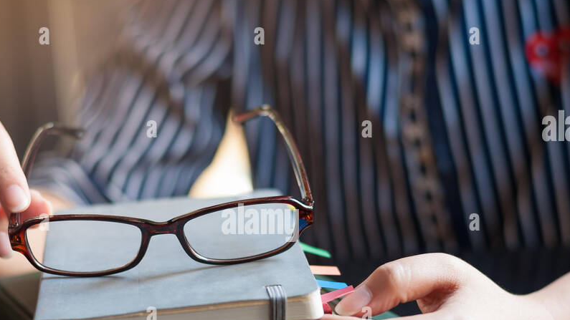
**If you measured the eyeglasses with a tape, what would you get along its longest side?
(A) 9.4 cm
(B) 33.7 cm
(C) 14.4 cm
(D) 22.0 cm**
(C) 14.4 cm

**Quick one: depth of the gray notebook?
(A) 45.6 cm
(B) 83.5 cm
(C) 24.9 cm
(D) 152.9 cm**
(A) 45.6 cm

**The brown eyeglass frame — real length?
(A) 7.9 cm
(B) 13.7 cm
(C) 4.6 cm**
(B) 13.7 cm

**the depth at the eyeglasses?
(A) 53.6 cm
(B) 77.7 cm
(C) 112.7 cm**
(A) 53.6 cm

